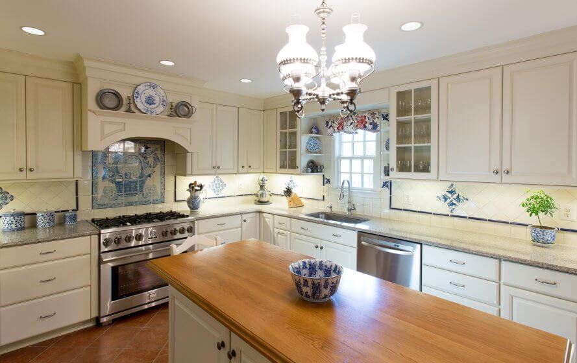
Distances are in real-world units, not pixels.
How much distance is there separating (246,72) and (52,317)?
284 cm

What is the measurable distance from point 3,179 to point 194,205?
1754 mm

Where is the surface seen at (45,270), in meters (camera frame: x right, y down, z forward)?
(-2.03, 0.75, 2.66)

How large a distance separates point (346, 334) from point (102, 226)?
2.70 meters

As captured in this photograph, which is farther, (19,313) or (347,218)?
(347,218)

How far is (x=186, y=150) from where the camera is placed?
12.0 feet

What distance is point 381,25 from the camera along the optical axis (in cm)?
215

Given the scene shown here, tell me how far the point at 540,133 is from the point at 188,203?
11.4ft

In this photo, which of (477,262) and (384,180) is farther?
(384,180)

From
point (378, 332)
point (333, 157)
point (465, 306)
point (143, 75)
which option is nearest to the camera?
point (378, 332)

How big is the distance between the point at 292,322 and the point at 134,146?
3142mm

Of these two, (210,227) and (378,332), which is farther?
(210,227)

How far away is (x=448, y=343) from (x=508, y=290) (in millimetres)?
1503

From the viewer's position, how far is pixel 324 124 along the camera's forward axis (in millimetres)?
4207

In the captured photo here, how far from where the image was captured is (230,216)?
3.93m

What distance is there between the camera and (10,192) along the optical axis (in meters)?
2.93

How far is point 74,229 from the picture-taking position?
9.61ft

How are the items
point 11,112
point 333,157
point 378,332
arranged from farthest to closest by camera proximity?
point 333,157, point 11,112, point 378,332

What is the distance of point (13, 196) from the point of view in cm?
294

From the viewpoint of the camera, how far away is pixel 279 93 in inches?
168

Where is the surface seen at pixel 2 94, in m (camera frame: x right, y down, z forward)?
(-2.42, -0.73, 2.68)

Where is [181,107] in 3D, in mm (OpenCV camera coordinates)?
(-1203, -827, 3564)

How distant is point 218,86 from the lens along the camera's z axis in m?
3.91
